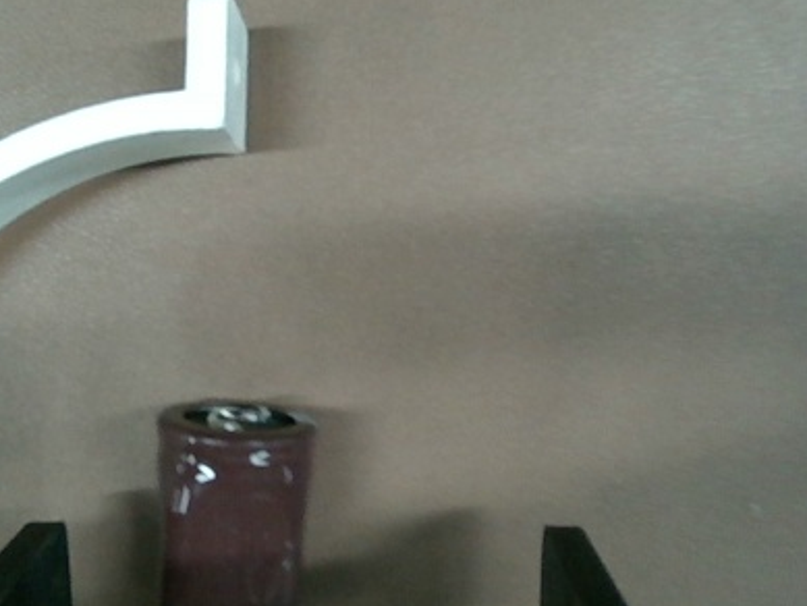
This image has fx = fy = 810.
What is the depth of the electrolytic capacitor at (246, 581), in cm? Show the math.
True size ≈ 2.5 cm
Edges: (160, 575), (297, 585)
Size in the image = sqrt((297 - 160)^2 + (585 - 575)^2) = 137 px
Depth = focal length * true size / size in the image = 810 * 2.5 / 137 = 14.8 cm
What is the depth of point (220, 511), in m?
0.141
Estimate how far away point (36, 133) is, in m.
0.137
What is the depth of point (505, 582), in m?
0.168
